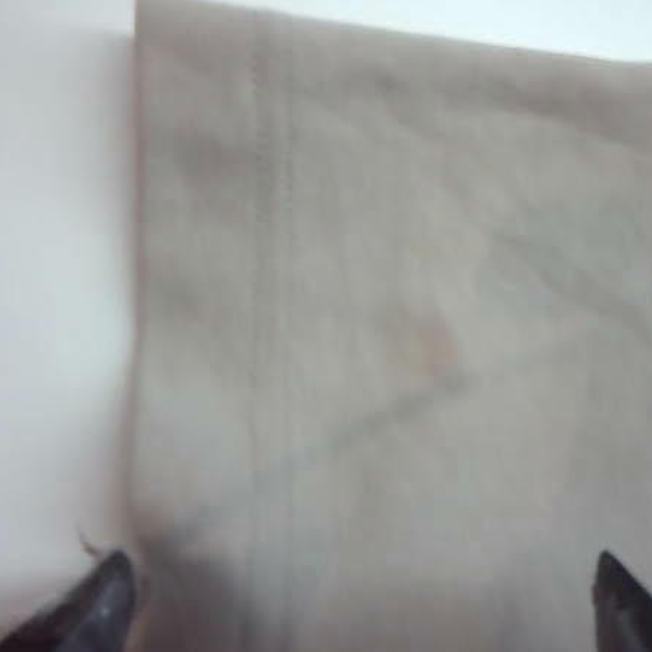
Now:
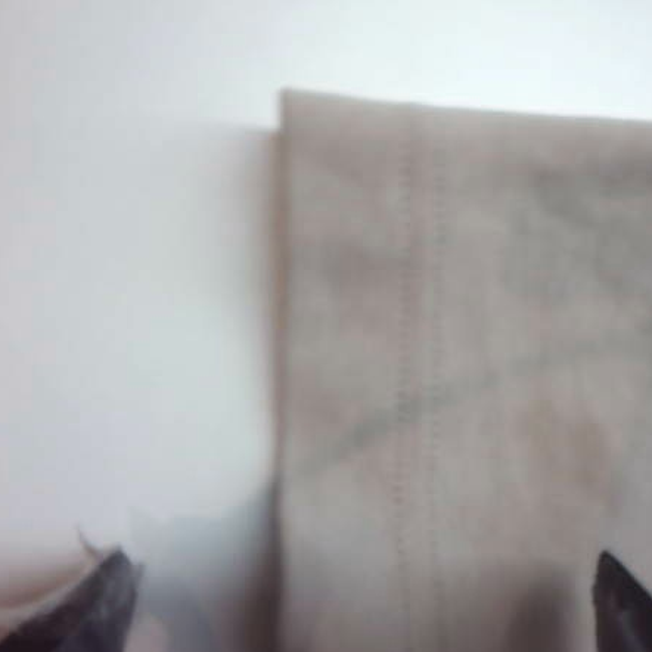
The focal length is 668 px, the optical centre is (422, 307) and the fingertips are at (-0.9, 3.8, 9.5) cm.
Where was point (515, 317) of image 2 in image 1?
[367, 219]
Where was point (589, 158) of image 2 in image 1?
[432, 72]
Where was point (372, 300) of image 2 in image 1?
[226, 193]
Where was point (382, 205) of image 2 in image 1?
[235, 100]
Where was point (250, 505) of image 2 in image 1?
[106, 390]
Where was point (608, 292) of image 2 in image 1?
[455, 201]
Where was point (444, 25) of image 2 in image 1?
out of view
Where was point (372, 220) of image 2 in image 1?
[225, 114]
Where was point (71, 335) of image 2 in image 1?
out of view
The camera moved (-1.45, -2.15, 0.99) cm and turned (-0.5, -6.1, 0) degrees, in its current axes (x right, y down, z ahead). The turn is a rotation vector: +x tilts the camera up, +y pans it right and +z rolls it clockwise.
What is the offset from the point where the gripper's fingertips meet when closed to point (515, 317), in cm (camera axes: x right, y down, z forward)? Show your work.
In image 1: (367, 219)
Lens distortion: small
Corrected for the turn = (367, 219) rotated by (0.5, 6.1, 0) degrees = (438, 213)
Shift in y = 213 - 317 = -104 px
Pixels from centre = 213 - 307 = -94 px
Depth = (focal length × move down - pixels from centre × move ahead) / shift = (668 × (-2.15) - (-94) × 0.99) / (-104) = (-1436.2 - (-93.06)) / (-104) = -1343.14 / (-104) = 12.9 cm
Right of the camera = (x - centre x) × depth / focal length = (515 - 422) × 12.9 / 668 = 1.8 cm
Down from the camera = (y - centre y) × depth / focal length = (317 - 307) × 12.9 / 668 = 0.2 cm
From the fingertips = (right, down, depth) - fingertips = (1.8, 0.2, 12.9) - (-0.9, 3.8, 9.5) = (2.7, -3.6, 3.4) cm
Is that point where the fingertips would close? no
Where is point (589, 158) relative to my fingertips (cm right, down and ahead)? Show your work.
In image 1: (432, 72)
Lens distortion: small
Corrected for the turn = (432, 72) rotated by (0.5, 6.1, 0) degrees = (504, 64)
Shift in y = 64 - 158 = -94 px
Pixels from centre = 64 - 307 = -243 px
Depth = (focal length × move down - pixels from centre × move ahead) / shift = (668 × (-2.15) - (-243) × 0.99) / (-94) = (-1436.2 - (-240.57)) / (-94) = -1195.63 / (-94) = 12.7 cm
Right of the camera = (x - centre x) × depth / focal length = (589 - 422) × 12.7 / 668 = 3.2 cm
Down from the camera = (y - centre y) × depth / focal length = (158 - 307) × 12.7 / 668 = -2.8 cm
From the fingertips = (right, down, depth) - fingertips = (3.2, -2.8, 12.7) - (-0.9, 3.8, 9.5) = (4.1, -6.6, 3.2) cm
Is that point where the fingertips would close? no
